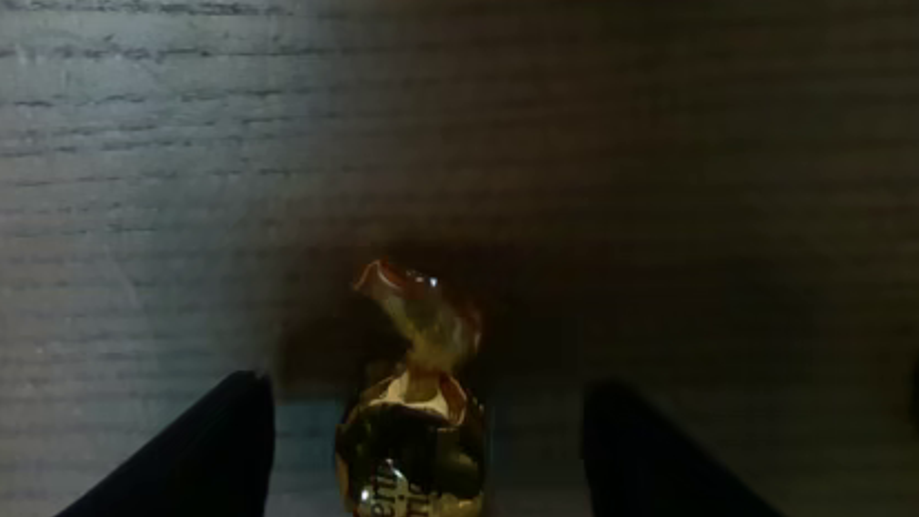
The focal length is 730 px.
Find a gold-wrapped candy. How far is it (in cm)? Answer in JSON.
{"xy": [409, 447], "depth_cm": 8.9}
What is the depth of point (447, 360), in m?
0.093
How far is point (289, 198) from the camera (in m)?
0.099
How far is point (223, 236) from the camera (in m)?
0.100
